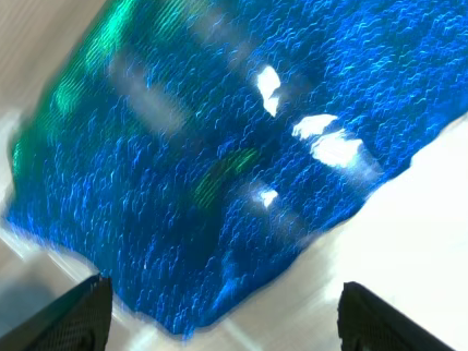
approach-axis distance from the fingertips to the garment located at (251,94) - 3.5 in
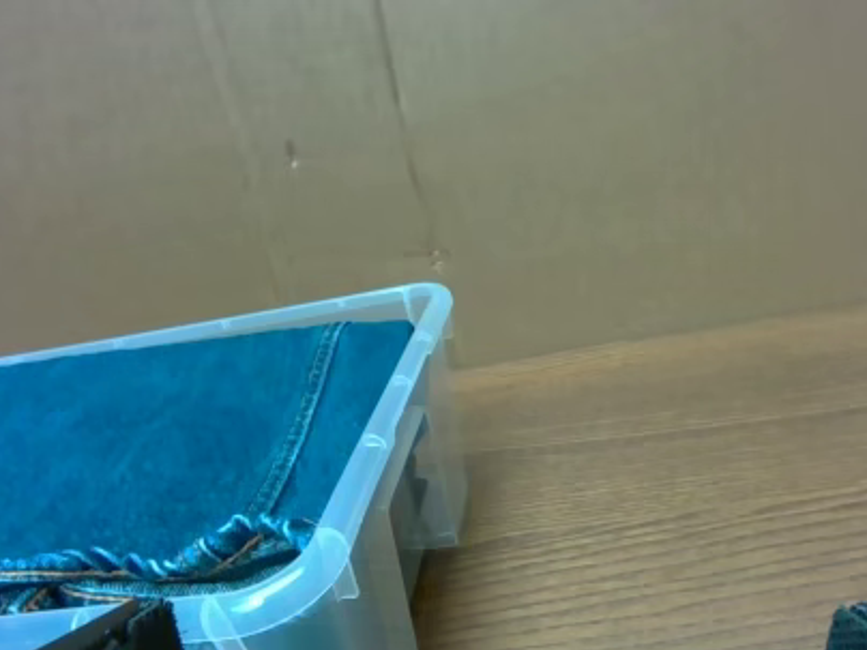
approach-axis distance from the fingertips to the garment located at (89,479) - 7.5 in
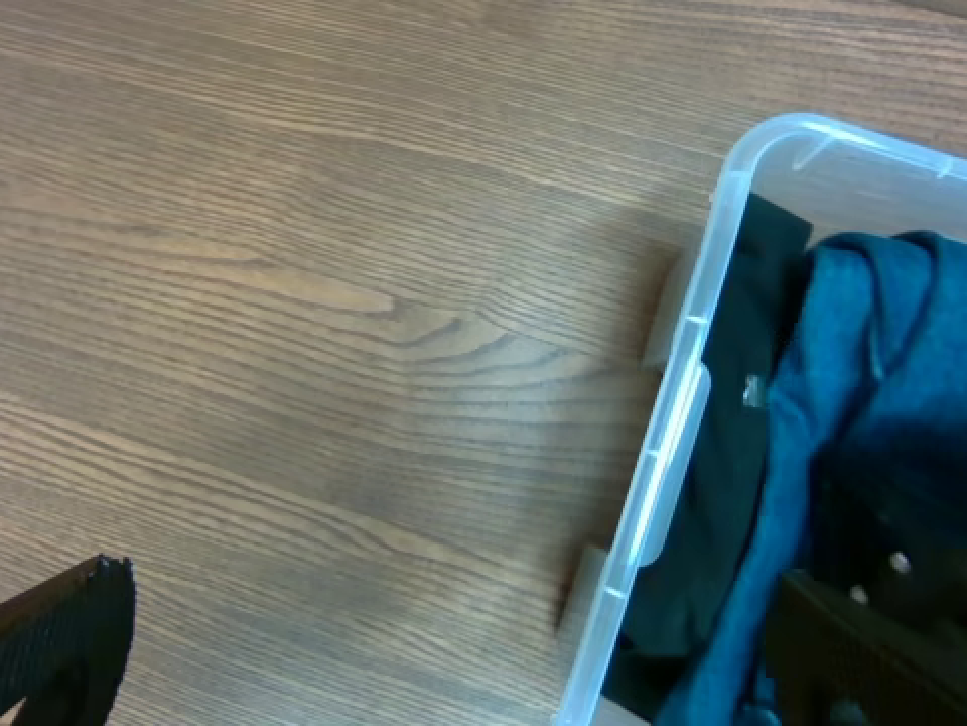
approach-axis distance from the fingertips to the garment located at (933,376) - 5.3 in
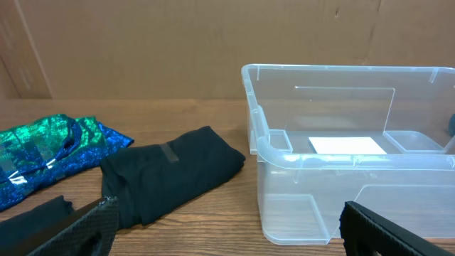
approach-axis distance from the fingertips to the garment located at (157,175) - 7.1 in
